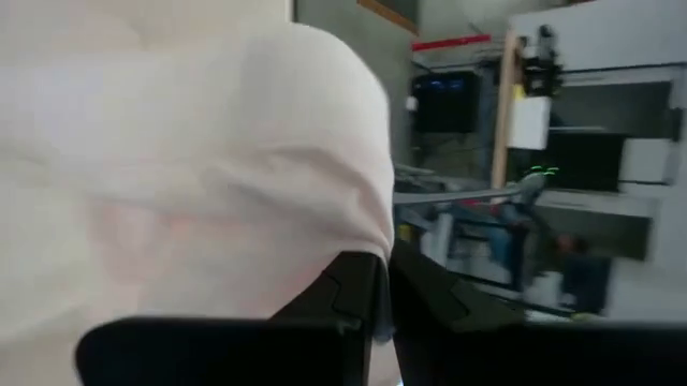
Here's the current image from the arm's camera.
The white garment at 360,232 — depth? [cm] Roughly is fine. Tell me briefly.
About 10 cm.
